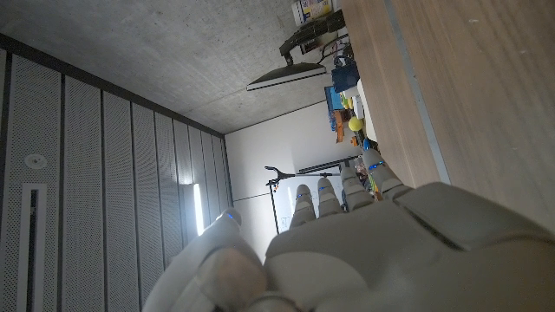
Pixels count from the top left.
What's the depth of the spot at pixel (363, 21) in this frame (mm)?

I'd estimate 366 mm.

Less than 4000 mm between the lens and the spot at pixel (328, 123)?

yes

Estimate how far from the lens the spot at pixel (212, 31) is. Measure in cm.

Somewhere near 119.5 cm.

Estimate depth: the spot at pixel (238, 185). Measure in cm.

About 254.2 cm from the camera.

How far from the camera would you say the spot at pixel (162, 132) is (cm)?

Its depth is about 176.2 cm.

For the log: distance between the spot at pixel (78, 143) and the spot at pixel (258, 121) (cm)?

roughly 174.7 cm

